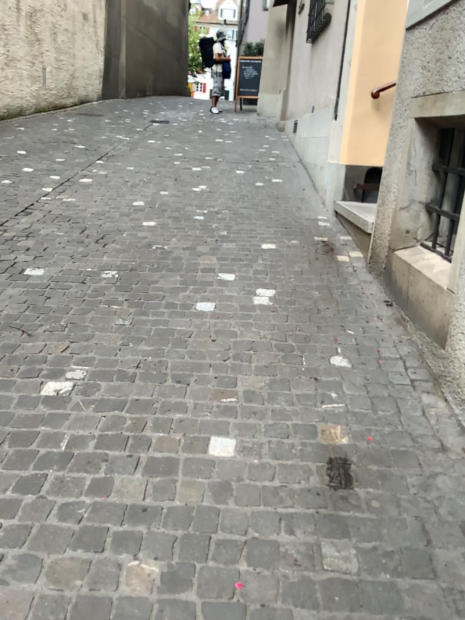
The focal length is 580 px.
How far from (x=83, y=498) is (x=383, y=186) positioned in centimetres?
254

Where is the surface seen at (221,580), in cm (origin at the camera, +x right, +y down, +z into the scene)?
(-3, 68, 147)

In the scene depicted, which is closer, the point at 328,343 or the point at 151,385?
the point at 151,385

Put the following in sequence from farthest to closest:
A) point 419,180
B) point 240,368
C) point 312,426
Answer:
point 419,180, point 240,368, point 312,426

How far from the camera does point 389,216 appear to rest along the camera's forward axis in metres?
3.43

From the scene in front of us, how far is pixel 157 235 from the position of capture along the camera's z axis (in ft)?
13.8

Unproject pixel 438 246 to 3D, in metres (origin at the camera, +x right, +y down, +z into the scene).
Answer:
(0.97, -0.30, 2.74)

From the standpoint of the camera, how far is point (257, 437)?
2.04 metres

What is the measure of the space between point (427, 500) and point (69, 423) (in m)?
1.23

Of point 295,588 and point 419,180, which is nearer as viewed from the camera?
point 295,588

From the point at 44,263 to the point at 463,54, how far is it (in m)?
2.56

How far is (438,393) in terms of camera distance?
2.34 meters

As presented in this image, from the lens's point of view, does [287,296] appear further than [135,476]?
Yes

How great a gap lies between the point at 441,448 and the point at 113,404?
3.91 feet

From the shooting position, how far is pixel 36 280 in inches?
132

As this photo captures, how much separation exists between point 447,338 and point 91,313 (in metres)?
1.69

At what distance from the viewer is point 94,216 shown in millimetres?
4616

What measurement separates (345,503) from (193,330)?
129 centimetres

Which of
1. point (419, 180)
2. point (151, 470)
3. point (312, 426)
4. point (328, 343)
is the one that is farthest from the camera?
point (419, 180)

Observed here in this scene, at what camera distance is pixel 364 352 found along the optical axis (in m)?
2.66

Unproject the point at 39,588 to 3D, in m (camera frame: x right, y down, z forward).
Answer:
(-0.47, 0.68, 1.42)

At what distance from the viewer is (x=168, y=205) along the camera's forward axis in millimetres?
4973

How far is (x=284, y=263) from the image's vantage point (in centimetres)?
375
